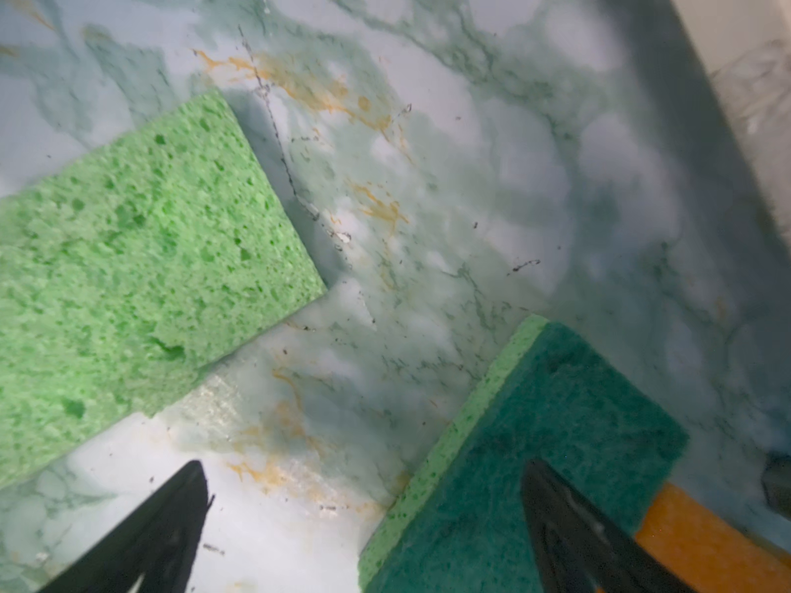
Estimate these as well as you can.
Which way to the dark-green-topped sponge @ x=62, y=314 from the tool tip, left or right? Hmm, left.
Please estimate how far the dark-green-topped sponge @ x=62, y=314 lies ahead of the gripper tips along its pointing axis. Something like 1.1 inches.
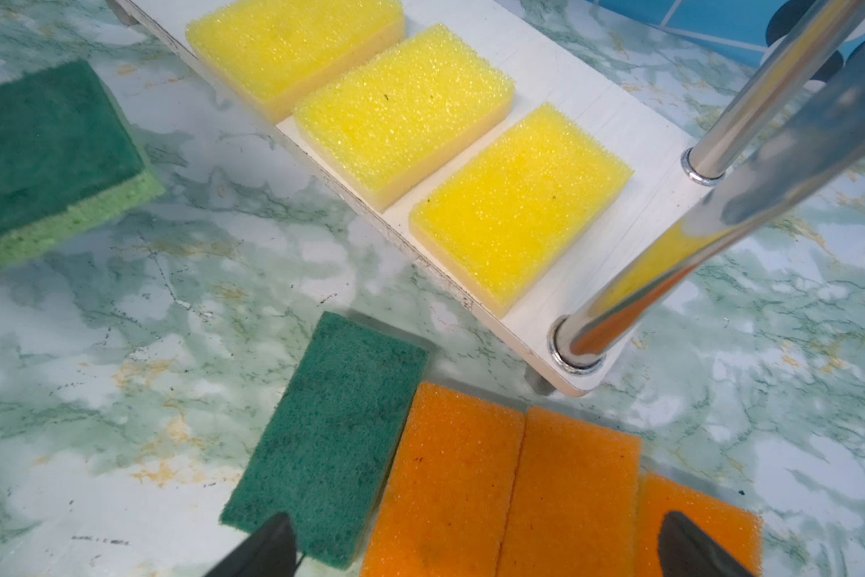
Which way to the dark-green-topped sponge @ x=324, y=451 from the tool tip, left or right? Hmm, left.
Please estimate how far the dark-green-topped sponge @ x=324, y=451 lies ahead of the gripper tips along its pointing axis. Something like 3.6 inches.
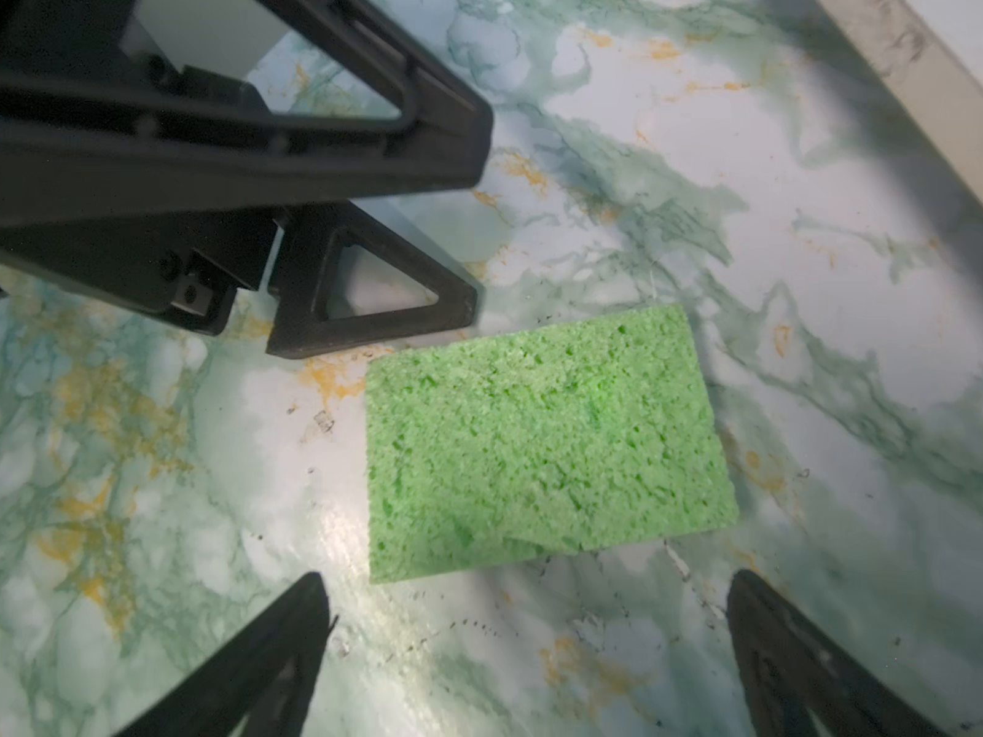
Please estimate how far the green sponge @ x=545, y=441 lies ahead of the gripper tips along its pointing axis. Something like 1.8 inches.
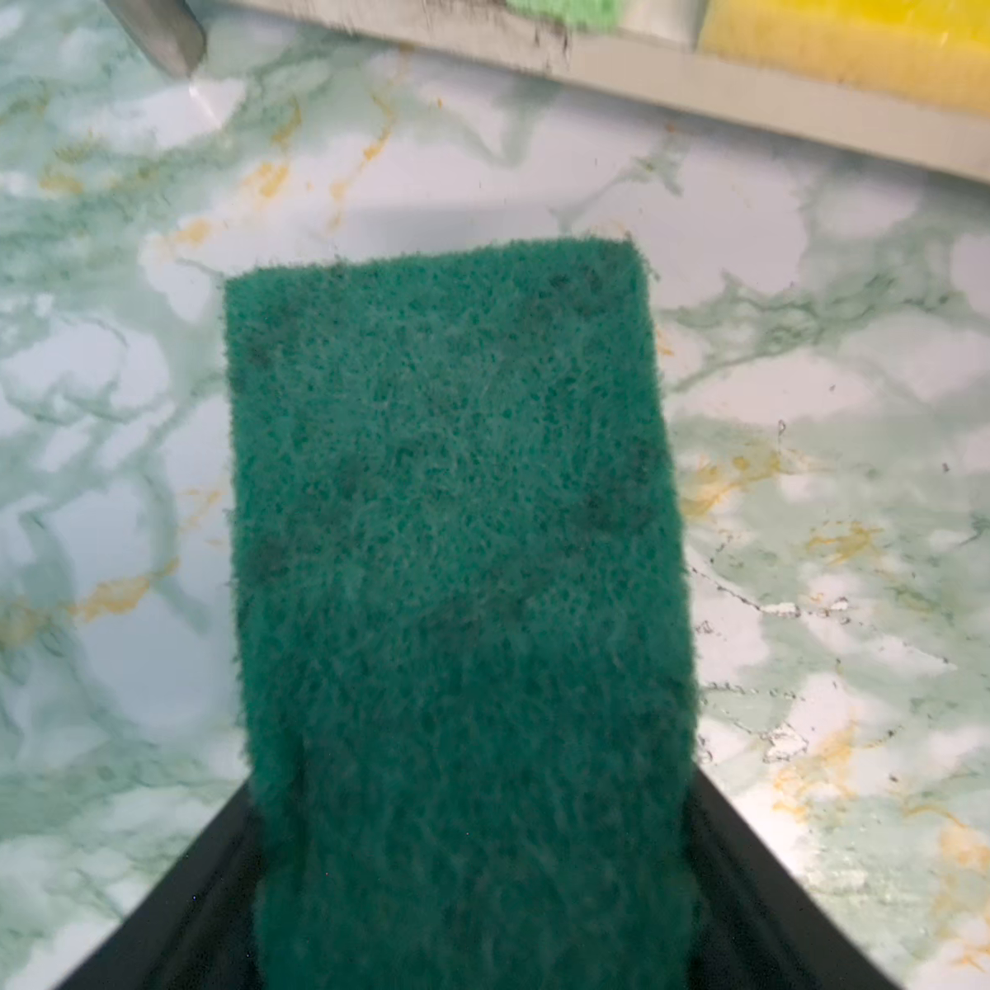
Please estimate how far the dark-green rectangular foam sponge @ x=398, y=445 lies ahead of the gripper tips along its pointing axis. Something like 0.6 inches.
